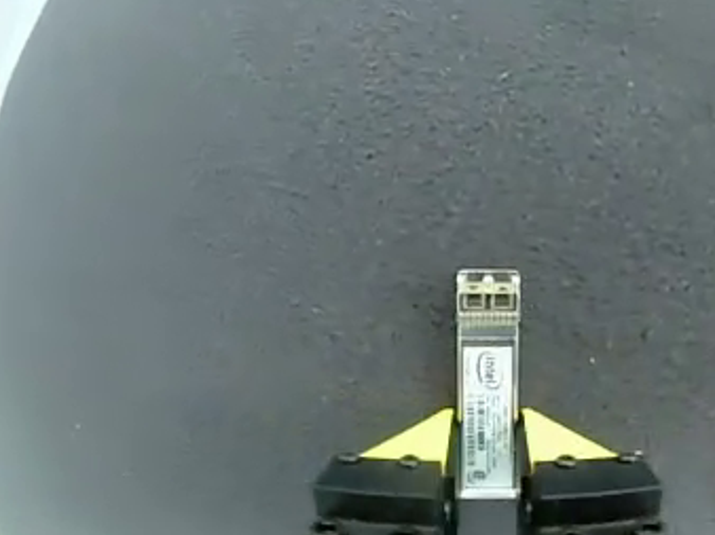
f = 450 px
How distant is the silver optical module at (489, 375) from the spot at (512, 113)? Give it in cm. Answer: Roughly 6.5 centimetres in a straight line.
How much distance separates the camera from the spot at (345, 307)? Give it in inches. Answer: 4.4 inches, roughly.
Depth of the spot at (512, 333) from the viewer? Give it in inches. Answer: The depth is 3.8 inches.
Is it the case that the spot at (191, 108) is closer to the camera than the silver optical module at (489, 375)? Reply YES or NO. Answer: NO
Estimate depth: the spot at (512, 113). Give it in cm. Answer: Roughly 10.3 centimetres from the viewpoint.
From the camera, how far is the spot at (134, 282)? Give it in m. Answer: Estimated at 0.136 metres.
